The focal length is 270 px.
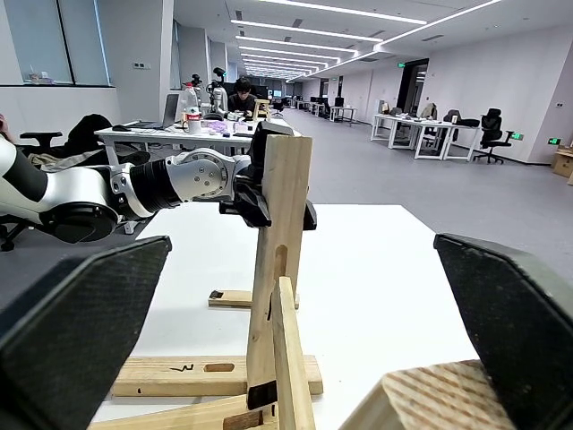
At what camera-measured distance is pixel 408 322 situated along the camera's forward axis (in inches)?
16.05

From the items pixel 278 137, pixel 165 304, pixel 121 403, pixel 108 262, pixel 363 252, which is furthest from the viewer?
pixel 363 252

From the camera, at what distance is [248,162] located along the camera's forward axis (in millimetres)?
322

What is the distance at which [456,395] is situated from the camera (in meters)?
0.07

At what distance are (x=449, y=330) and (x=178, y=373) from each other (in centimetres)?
36.5

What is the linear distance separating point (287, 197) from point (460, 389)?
174mm

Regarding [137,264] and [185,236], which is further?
[185,236]

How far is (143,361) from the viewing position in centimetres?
30.0

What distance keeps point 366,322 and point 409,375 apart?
0.36m

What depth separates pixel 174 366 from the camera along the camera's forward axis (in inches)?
11.59

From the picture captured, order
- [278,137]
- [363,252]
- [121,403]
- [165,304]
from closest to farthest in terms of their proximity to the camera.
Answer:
[278,137] → [121,403] → [165,304] → [363,252]

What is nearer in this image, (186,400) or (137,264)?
(137,264)

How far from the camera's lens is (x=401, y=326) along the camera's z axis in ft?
1.32

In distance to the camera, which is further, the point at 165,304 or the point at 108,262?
the point at 165,304

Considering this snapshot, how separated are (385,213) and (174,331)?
62.9cm

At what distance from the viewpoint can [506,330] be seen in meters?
0.06

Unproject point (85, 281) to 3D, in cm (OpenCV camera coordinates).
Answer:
(-4.6, 1.2, 5.8)

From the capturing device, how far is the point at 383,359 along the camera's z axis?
1.138 feet

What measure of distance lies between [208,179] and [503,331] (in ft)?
1.06

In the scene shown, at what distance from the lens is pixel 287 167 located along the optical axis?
8.51 inches

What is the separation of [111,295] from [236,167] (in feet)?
0.91

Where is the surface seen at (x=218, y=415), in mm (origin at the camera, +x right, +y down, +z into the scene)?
(-75, 173, 251)

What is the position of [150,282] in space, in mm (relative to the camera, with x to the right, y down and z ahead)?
(-46, 17, 84)
